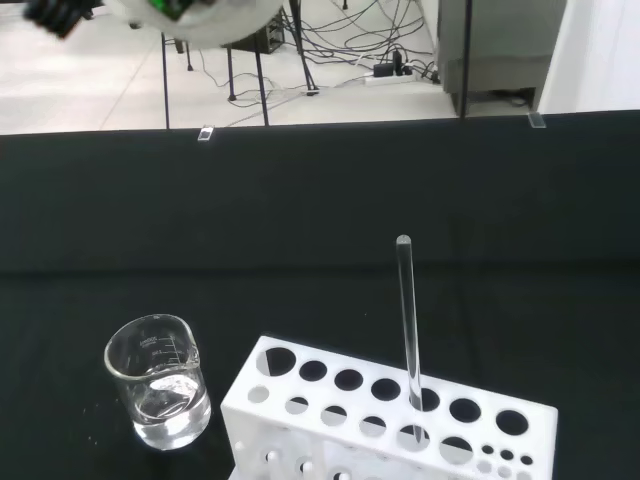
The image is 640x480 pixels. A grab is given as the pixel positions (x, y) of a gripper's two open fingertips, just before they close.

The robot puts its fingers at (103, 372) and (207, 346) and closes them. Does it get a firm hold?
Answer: Yes

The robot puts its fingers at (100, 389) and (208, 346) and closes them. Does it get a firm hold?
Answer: Yes

